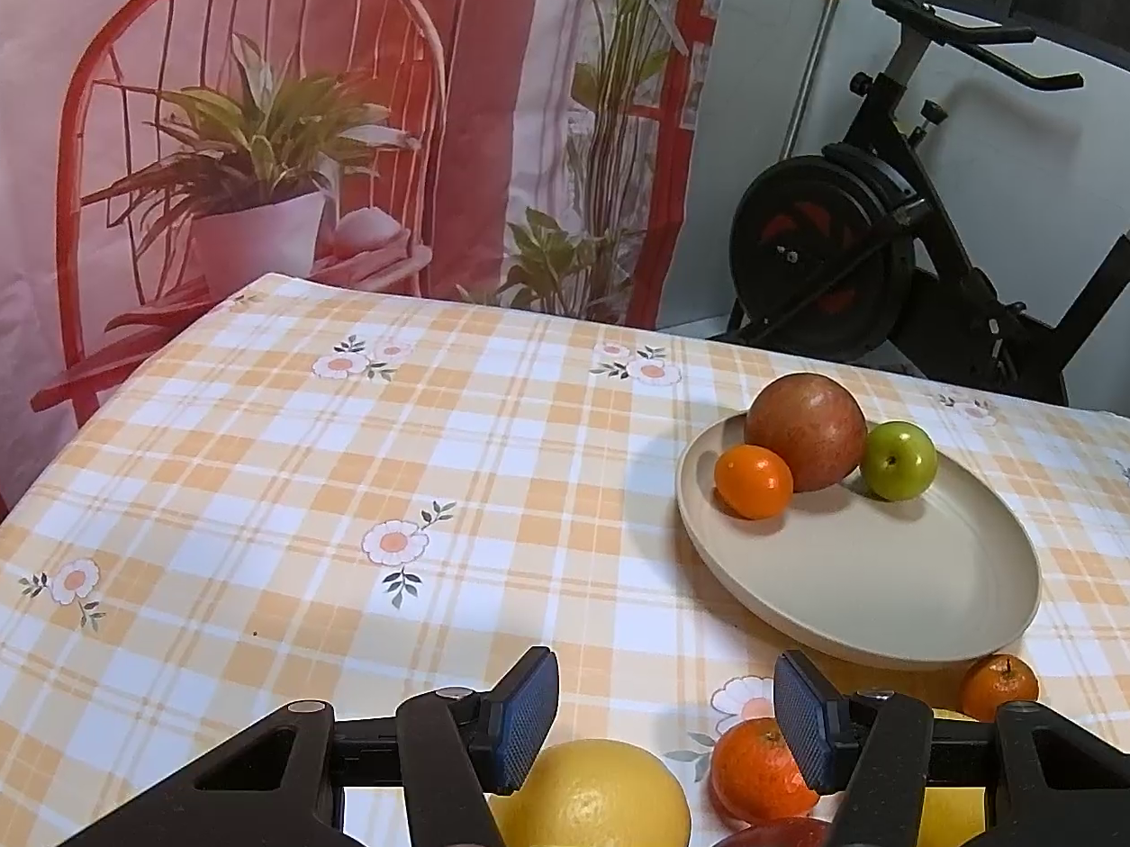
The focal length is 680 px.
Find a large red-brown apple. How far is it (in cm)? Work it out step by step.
Pixel: (809, 420)
Edge pixels: (767, 386), (851, 470)
Size in pixels = √((851 − 767)² + (470 − 386)²) = 119 px
Actual size ≈ 6.3 cm
Distance = focal length × actual size / size in pixels = 680 × 6.3 / 119 = 36.0 cm
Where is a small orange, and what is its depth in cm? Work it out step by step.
Pixel: (754, 477)
Edge pixels: (715, 481), (792, 481)
Size in pixels = 792 − 715 = 77 px
Actual size ≈ 3.9 cm
Distance = focal length × actual size / size in pixels = 680 × 3.9 / 77 = 34.4 cm
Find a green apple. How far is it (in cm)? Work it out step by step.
Pixel: (899, 461)
Edge pixels: (899, 421), (899, 500)
Size in pixels = 500 − 421 = 79 px
Actual size ≈ 4.4 cm
Distance = focal length × actual size / size in pixels = 680 × 4.4 / 79 = 37.9 cm
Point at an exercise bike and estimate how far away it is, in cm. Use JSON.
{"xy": [828, 229], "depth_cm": 132.0}
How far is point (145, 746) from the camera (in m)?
0.184
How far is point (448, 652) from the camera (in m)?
0.253
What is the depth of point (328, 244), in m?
0.575
